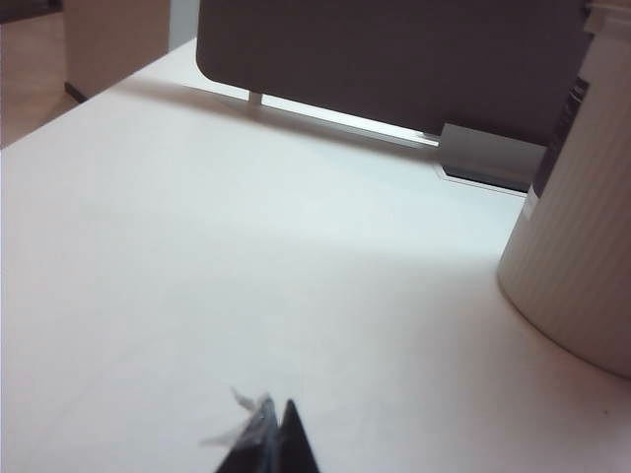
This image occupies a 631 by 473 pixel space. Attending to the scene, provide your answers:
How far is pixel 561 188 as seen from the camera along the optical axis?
0.37 meters

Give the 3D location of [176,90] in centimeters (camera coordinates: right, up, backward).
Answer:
(-24.5, 24.6, -74.9)

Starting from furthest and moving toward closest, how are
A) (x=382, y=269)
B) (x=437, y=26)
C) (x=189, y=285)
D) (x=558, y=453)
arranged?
(x=437, y=26)
(x=382, y=269)
(x=189, y=285)
(x=558, y=453)

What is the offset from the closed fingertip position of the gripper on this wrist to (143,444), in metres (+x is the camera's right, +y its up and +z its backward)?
(-0.085, -0.071, -0.140)

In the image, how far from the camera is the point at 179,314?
0.32m

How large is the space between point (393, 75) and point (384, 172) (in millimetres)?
198

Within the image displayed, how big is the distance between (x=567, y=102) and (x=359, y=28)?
410 mm

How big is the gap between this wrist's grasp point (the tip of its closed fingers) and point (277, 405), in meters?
0.19

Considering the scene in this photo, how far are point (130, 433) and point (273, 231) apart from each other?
0.774ft

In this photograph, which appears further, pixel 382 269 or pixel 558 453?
pixel 382 269

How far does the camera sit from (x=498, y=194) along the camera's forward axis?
0.67 metres

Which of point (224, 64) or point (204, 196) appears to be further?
point (224, 64)

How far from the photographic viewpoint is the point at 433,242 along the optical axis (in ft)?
1.62

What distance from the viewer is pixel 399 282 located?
41.3cm

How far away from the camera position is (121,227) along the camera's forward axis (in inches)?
15.52

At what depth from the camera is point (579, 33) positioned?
69.7 centimetres

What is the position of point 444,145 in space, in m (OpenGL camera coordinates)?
(0.203, 0.156, -0.757)

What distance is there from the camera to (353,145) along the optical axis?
2.339 feet

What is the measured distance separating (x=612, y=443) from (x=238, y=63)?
68.3cm

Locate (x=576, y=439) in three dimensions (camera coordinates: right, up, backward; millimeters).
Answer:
(169, -135, -300)

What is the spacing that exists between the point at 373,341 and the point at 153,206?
24.8 centimetres

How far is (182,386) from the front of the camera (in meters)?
0.27

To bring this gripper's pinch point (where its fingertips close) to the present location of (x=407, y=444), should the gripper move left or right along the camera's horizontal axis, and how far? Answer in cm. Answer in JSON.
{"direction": "right", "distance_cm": 5.9}

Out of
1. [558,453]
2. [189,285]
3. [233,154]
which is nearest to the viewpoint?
[558,453]

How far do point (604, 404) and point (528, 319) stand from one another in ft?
0.29

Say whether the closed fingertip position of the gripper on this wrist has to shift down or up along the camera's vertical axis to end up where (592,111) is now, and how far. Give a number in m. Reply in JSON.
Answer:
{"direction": "up", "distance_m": 0.134}

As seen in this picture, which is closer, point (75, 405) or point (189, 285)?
point (75, 405)
